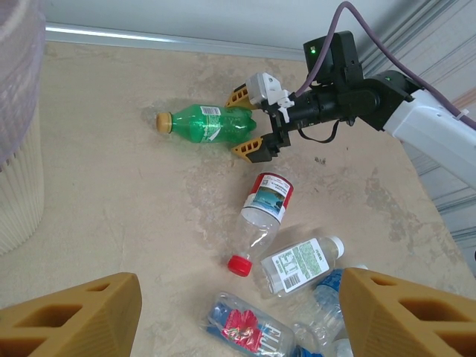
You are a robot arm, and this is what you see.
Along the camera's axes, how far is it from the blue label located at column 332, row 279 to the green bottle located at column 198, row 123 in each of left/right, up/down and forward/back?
Left by 20.5 centimeters, up by 23.8 centimeters, back by 0.3 centimeters.
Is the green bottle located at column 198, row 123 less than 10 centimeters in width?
Yes.
